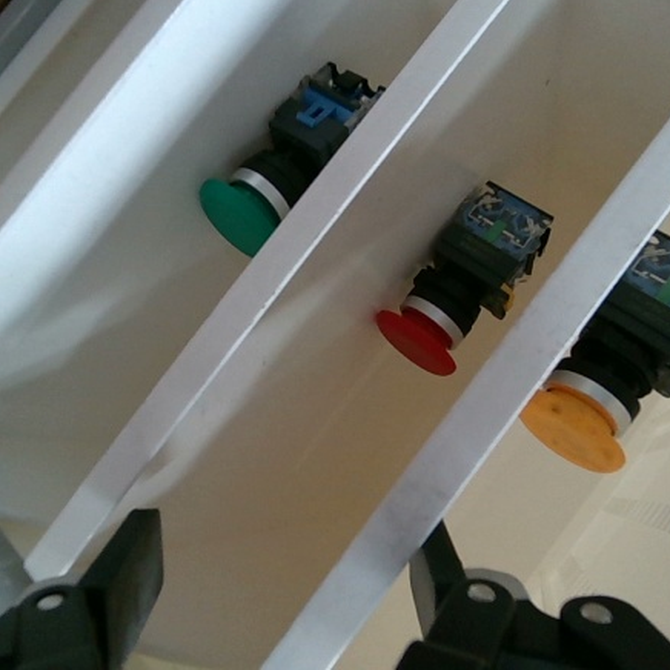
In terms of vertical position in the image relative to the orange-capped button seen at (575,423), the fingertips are further down.
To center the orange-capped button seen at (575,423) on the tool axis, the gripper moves 92 mm to the right and 22 mm up.
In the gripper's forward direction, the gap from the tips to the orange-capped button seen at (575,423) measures 30 mm.
